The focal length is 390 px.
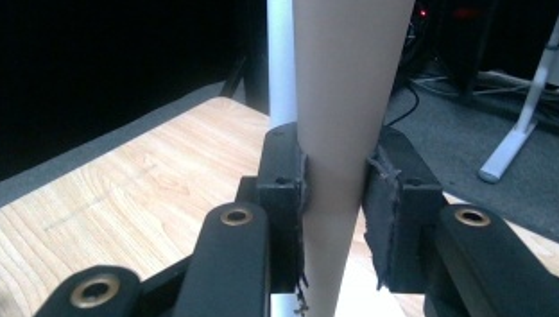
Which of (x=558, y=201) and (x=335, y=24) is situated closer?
(x=335, y=24)

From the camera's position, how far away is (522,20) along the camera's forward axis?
158.7cm

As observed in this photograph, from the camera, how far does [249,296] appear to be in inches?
2.13

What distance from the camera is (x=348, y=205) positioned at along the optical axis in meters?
0.094

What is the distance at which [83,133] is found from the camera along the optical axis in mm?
1422

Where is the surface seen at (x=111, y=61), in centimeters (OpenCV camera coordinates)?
(-58.9, -34.3, 137.6)

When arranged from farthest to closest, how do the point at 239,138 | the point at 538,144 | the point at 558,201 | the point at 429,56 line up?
the point at 429,56, the point at 538,144, the point at 558,201, the point at 239,138

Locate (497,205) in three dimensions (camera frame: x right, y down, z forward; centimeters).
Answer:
(67.6, 14.4, 118.8)

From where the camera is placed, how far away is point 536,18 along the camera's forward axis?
1550mm

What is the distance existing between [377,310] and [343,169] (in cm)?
29.8

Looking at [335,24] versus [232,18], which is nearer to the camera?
[335,24]

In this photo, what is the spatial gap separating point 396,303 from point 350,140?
310 millimetres

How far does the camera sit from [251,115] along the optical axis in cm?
62.7

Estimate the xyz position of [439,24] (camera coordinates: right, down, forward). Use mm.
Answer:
(789, -661, 1851)

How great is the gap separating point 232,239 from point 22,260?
45.4cm

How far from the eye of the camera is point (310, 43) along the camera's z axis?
72 millimetres

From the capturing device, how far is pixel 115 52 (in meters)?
1.373

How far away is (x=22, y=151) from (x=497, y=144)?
1.660 metres

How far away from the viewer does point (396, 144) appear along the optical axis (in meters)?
0.089

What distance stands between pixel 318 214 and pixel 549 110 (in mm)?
1841

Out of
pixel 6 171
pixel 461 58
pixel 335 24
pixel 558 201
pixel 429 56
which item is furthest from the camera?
pixel 429 56

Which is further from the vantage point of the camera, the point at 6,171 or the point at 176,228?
the point at 6,171

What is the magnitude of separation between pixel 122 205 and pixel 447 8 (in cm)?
177.1
